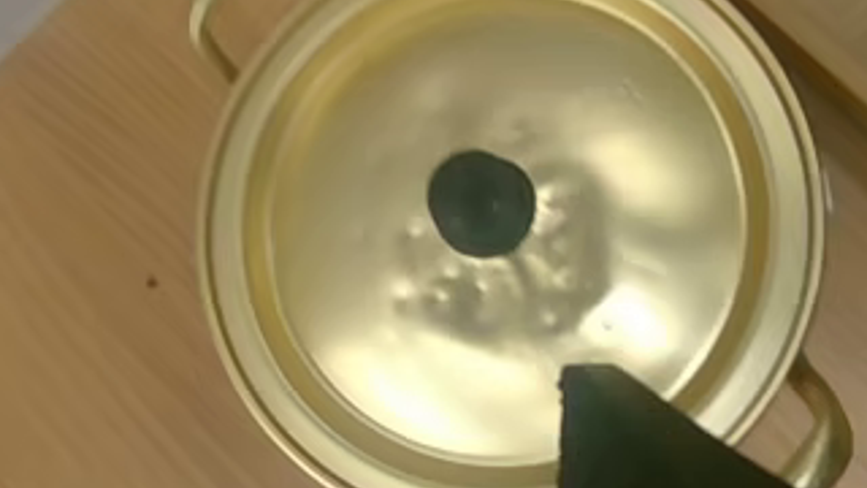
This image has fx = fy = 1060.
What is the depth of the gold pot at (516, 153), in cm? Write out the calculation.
Physical size ≈ 17.2 cm
Edges: (198, 237), (823, 215)
Apparent size = sqrt((823 - 198)^2 + (237 - 215)^2) = 625 px
Depth = focal length * physical size / apparent size = 1060 * 17.2 / 625 = 29.2 cm
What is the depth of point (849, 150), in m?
0.34
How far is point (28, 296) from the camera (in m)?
0.40
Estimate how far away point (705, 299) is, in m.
0.28
